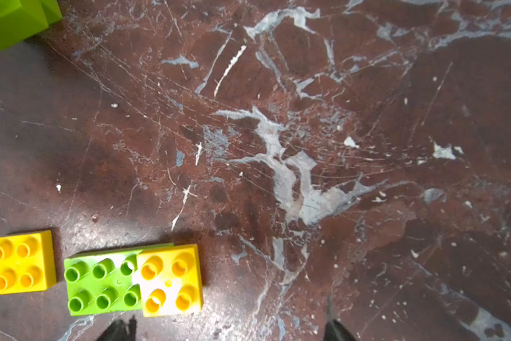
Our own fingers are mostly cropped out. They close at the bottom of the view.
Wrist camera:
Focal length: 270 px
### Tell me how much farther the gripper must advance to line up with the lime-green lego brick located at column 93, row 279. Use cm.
5.1

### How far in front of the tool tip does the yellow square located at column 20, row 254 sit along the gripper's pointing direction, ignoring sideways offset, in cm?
5.8

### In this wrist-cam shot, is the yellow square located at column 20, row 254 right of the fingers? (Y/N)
N

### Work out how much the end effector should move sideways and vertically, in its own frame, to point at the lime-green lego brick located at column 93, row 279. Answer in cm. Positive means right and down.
[-7.5, 3.1]

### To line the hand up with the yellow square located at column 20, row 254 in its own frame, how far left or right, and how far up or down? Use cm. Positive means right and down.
[-11.9, 2.1]

